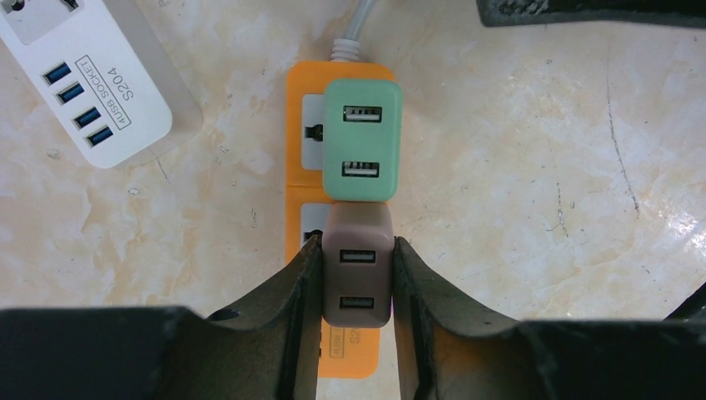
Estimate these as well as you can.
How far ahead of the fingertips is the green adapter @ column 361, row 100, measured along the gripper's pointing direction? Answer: Roughly 1.6 centimeters
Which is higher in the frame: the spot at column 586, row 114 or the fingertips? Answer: The spot at column 586, row 114
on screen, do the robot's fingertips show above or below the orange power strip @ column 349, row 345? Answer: Above
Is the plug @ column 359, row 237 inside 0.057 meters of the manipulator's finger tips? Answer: Yes
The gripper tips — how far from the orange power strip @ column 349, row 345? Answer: Roughly 6.7 centimeters
